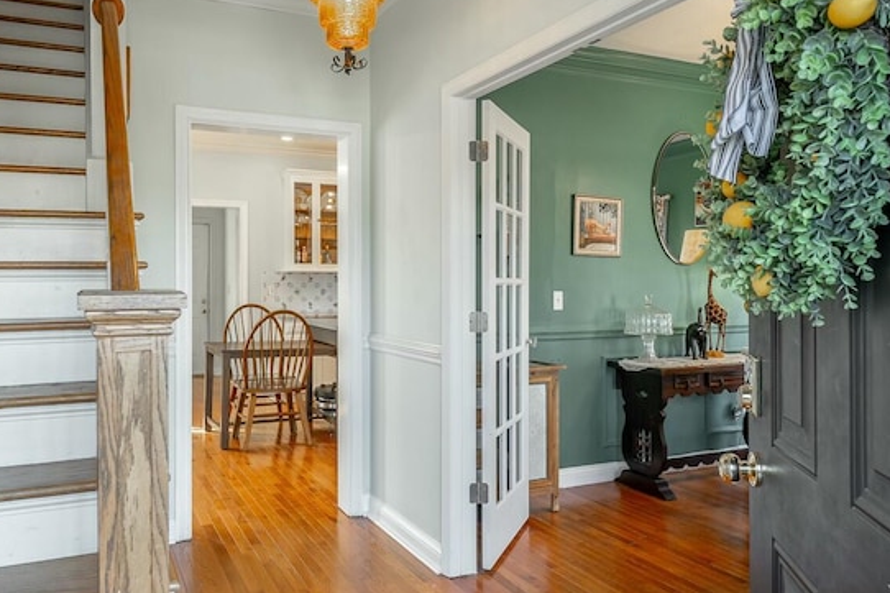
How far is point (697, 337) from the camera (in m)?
4.684
